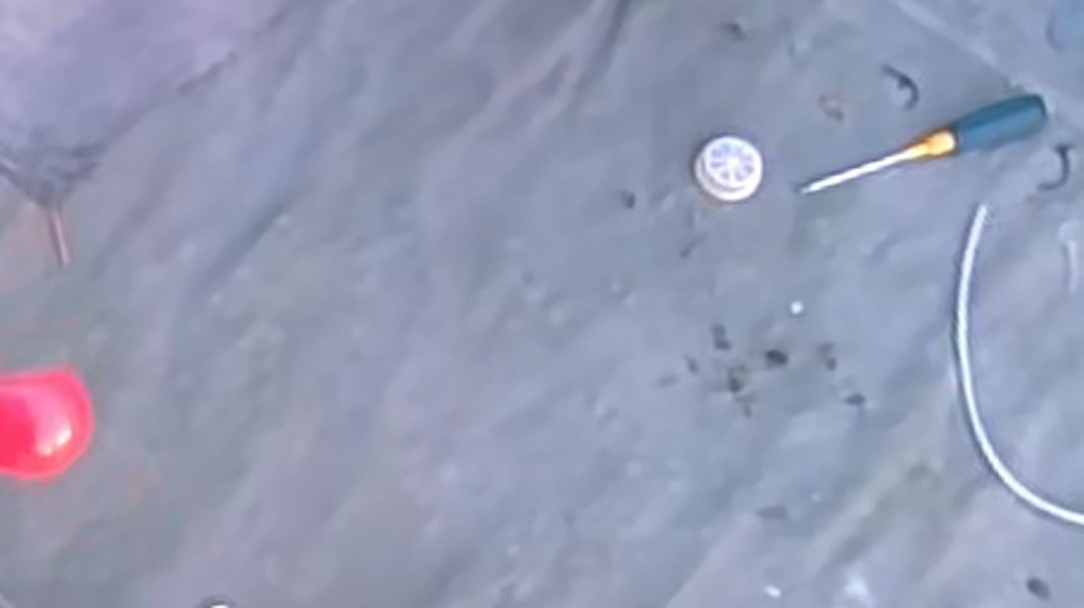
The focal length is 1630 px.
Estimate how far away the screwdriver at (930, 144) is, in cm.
130.1
